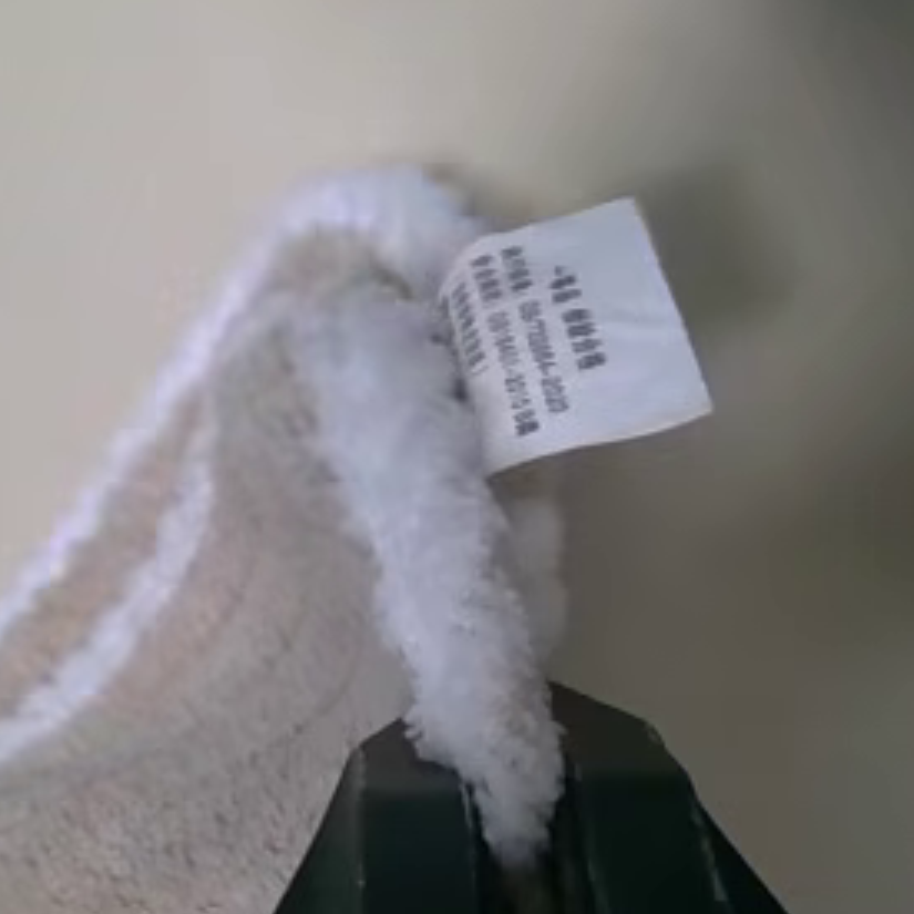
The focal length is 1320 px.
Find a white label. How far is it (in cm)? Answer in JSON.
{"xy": [576, 334], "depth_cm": 9.2}
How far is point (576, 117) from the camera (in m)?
0.125
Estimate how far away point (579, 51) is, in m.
0.127
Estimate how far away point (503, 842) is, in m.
0.072
